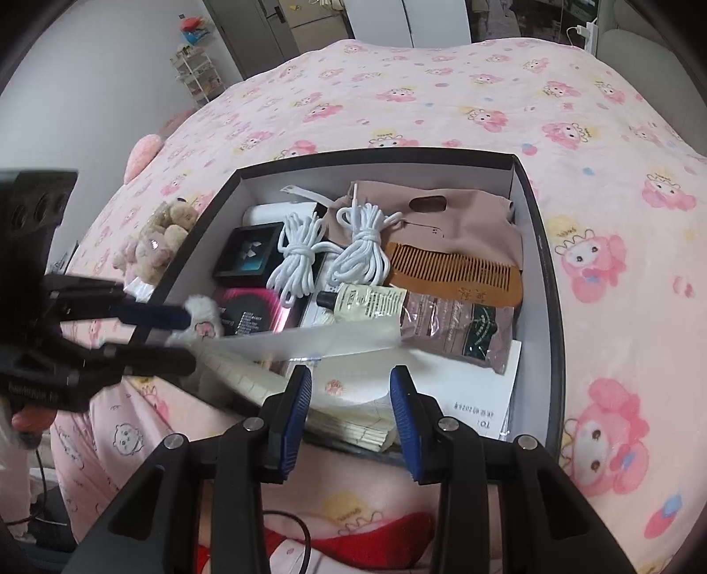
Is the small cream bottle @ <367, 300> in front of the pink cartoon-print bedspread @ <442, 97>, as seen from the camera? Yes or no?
yes
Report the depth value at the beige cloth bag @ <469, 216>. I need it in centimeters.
21.3 cm
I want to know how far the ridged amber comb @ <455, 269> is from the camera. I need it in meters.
0.200 m
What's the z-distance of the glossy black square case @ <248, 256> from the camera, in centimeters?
28.1 cm
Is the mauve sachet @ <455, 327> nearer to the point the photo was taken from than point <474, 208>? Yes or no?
yes
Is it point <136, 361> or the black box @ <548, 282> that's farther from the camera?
the black box @ <548, 282>
